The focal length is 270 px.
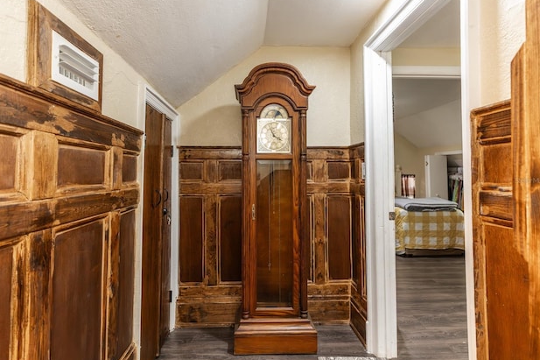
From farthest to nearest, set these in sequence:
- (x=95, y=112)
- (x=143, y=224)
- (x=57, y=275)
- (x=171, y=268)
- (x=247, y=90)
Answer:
(x=171, y=268)
(x=247, y=90)
(x=143, y=224)
(x=95, y=112)
(x=57, y=275)

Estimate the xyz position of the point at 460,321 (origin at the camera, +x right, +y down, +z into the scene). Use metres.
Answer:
(1.68, 1.24, 2.39)

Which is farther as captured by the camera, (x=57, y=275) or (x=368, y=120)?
(x=368, y=120)

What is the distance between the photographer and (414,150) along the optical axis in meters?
7.52

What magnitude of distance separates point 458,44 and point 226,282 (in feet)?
9.29

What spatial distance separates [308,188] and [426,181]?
19.1 feet

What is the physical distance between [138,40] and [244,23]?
82cm

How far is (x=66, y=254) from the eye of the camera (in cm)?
86

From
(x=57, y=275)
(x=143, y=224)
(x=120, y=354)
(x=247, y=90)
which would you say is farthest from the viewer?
(x=247, y=90)

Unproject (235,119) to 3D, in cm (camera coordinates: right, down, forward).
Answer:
(-30, -53, 237)

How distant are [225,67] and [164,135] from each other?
30.2 inches

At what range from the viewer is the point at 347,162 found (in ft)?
7.88

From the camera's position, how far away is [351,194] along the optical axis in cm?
237

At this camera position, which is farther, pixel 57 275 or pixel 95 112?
pixel 95 112

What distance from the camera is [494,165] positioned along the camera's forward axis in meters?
0.87

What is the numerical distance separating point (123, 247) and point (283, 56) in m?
1.97

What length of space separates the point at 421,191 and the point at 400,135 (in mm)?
1616

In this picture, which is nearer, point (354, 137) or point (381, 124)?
point (381, 124)

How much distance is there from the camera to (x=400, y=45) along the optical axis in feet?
7.66

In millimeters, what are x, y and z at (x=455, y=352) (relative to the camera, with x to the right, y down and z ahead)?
(1335, 1242, 1962)

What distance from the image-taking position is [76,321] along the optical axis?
0.92 m

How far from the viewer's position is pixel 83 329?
96 centimetres

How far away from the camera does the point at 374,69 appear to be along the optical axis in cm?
197
